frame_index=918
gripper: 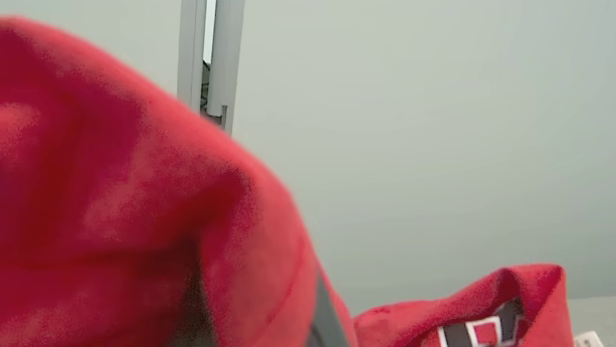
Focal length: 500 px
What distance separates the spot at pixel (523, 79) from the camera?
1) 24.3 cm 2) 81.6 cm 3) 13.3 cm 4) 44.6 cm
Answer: 2
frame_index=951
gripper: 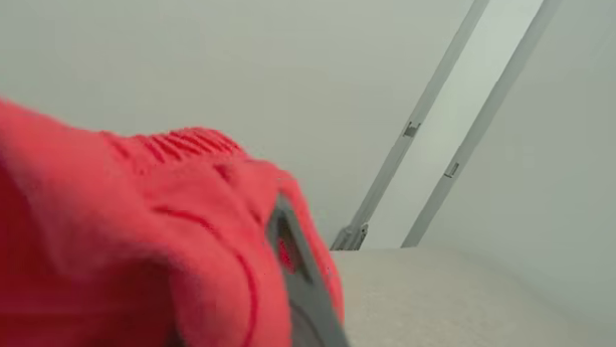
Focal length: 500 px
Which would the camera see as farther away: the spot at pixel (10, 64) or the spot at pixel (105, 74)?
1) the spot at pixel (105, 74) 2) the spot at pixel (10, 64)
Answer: 1
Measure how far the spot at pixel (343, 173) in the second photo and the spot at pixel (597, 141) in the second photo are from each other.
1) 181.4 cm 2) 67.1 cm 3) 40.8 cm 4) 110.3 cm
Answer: 3
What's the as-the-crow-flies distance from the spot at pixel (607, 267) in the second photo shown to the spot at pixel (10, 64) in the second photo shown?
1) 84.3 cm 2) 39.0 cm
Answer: 1
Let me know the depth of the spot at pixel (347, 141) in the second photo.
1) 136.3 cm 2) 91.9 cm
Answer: 2
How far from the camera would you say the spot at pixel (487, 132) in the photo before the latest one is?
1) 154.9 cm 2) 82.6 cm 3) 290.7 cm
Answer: 2
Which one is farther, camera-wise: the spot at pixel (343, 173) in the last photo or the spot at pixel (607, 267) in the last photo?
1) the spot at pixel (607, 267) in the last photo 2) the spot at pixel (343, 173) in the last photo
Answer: 2
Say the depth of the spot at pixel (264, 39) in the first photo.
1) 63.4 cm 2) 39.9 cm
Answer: 1
